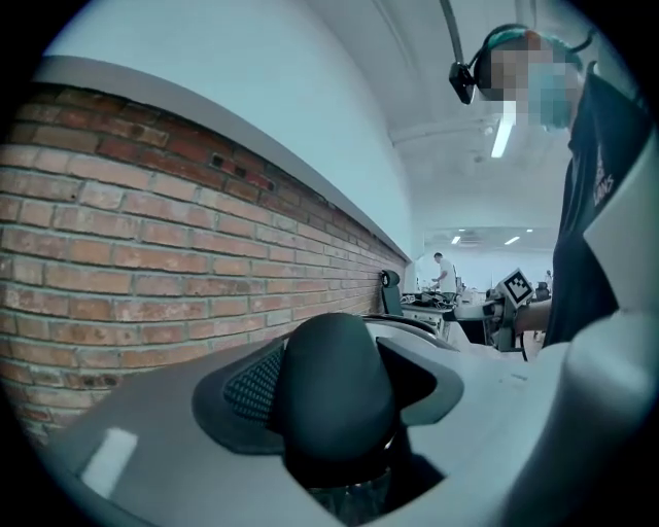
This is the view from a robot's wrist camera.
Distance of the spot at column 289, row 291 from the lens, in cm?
57.9 centimetres
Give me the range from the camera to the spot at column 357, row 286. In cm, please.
107.2 centimetres
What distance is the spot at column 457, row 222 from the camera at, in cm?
244.3 centimetres
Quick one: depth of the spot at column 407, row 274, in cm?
296.4 centimetres
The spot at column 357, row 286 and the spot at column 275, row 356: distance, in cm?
102.0 centimetres
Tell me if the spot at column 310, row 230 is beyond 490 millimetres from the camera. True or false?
true
